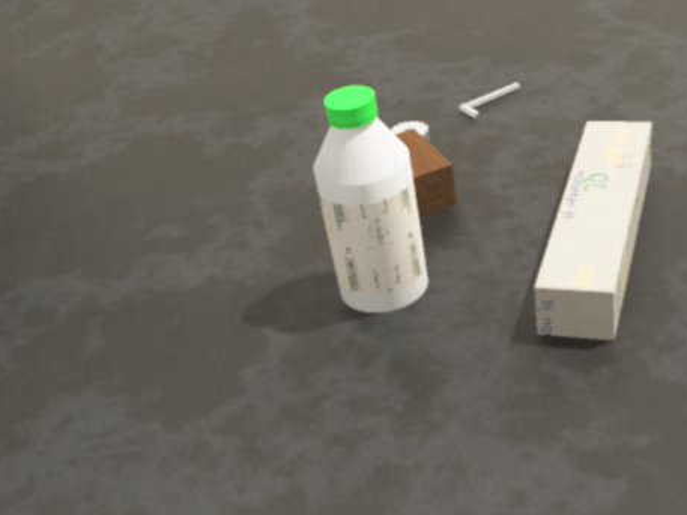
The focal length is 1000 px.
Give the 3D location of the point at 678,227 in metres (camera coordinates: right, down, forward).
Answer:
(0.229, -0.021, 0.679)

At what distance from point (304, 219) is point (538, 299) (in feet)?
0.768

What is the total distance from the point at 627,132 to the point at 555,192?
0.217ft

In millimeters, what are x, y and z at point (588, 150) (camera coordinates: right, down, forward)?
(173, -75, 709)

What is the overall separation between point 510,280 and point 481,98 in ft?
0.853

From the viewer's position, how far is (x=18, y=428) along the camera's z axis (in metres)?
0.625

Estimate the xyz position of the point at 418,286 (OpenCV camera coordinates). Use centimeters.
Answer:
(5.0, 1.9, 66.1)

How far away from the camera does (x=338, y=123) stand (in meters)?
0.601

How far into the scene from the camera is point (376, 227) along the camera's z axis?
2.040 feet

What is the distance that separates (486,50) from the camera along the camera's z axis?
0.967m

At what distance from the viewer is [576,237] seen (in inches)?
24.60

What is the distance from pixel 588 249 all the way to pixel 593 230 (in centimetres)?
2.1

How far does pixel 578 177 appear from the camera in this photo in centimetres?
68.2

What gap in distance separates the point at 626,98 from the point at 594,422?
1.267 ft

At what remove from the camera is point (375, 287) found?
0.647m

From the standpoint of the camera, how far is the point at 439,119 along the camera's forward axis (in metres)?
0.868

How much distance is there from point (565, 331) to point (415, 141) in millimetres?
228

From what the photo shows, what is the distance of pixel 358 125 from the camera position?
600mm
